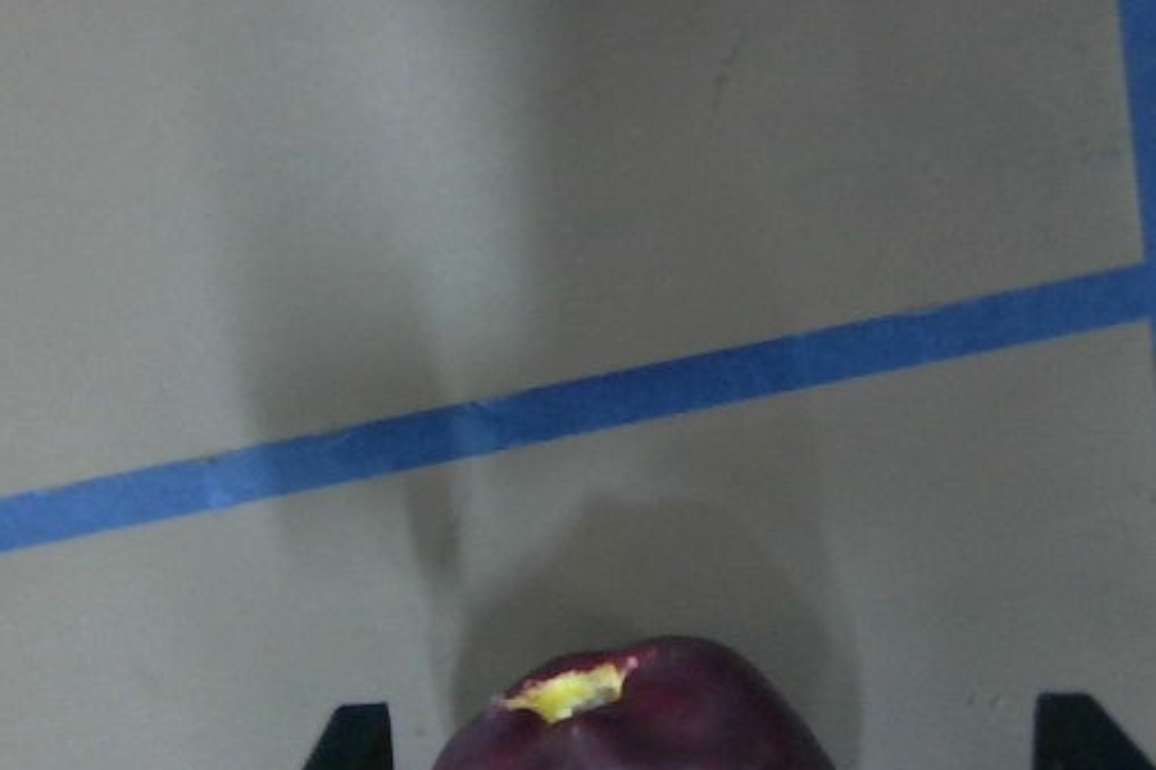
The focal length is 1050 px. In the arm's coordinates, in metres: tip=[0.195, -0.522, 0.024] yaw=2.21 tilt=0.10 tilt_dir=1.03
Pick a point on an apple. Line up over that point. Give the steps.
Apple: pixel (650, 762)
Going straight down, the gripper lands at: (698, 684)
Error right in the image ≈ -0.008 m
Error up in the image ≈ -0.006 m
Image right, in the arm's axes = (cos(yaw), sin(yaw)) = (cos(2.21), sin(2.21)) = (-0.597, 0.803)
Image up, in the arm's axes = (-sin(yaw), cos(yaw)) = (-0.803, -0.597)
Move = error right × image right + error up × image up = -0.008 × (-0.597, 0.803) + (-0.006) × (-0.803, -0.597) = (0.010, -0.003) m
Target = tip + move = (0.195, -0.522) + (0.010, -0.003) = (0.205, -0.525) m
Length of the move = √(0.010² + (-0.003)²) = 0.010 m
Already lined up (within 0.02 m)? 0.010 < 0.02, so yes
